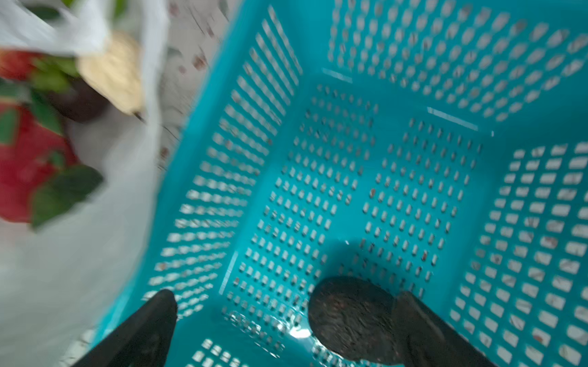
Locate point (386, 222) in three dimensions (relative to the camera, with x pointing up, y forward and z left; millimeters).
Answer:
(-35, 224, -88)

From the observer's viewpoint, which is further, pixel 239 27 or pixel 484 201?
pixel 484 201

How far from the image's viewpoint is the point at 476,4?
0.469 feet

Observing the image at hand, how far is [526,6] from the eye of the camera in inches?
5.29

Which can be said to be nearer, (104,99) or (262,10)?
(262,10)

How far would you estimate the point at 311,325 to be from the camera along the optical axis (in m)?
0.186

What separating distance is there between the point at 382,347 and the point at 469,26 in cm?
21.8

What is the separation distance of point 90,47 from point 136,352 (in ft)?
0.699

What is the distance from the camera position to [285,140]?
24.3cm

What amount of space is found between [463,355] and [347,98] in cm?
21.4

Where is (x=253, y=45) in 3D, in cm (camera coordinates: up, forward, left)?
(9.7, 16.8, 3.1)

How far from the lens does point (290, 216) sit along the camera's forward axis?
236 mm

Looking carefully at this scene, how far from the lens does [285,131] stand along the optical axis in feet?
0.799

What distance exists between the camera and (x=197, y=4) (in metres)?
0.271

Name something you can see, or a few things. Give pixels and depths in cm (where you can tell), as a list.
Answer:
- strawberry (3, 64)
- small dark fruit (77, 105): 25.2 cm
- basket (421, 64): 19.3 cm
- avocado (349, 321): 17.8 cm

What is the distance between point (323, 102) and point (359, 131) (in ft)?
0.154

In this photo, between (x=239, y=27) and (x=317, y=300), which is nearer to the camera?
(x=239, y=27)

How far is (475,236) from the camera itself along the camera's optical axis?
208 mm
